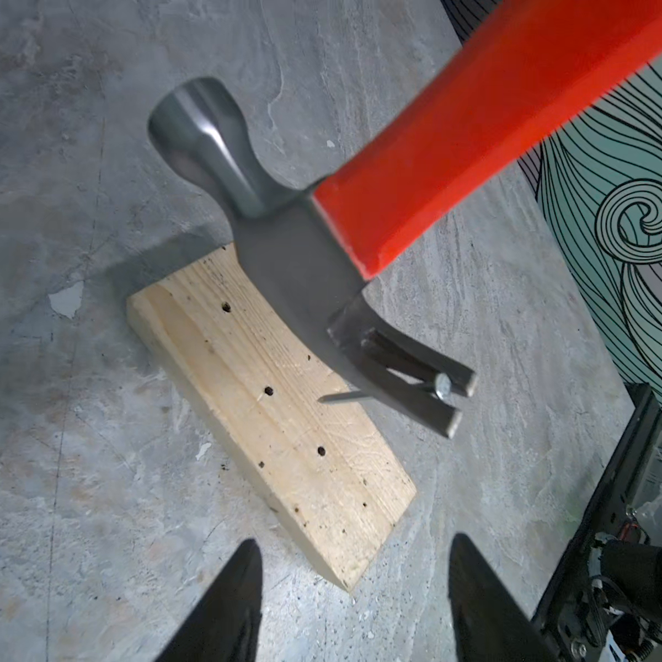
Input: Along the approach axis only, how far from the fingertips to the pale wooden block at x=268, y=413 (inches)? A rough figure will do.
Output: Around 5 inches forward.
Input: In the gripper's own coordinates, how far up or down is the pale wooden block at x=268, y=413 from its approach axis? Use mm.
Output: It's 48 millimetres down.
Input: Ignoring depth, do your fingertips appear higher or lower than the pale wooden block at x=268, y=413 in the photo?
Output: In the photo, the fingertips appear lower than the pale wooden block at x=268, y=413.
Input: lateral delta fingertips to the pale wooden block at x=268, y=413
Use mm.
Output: Should be 51 millimetres left.
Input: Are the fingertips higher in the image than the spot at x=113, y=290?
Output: No.
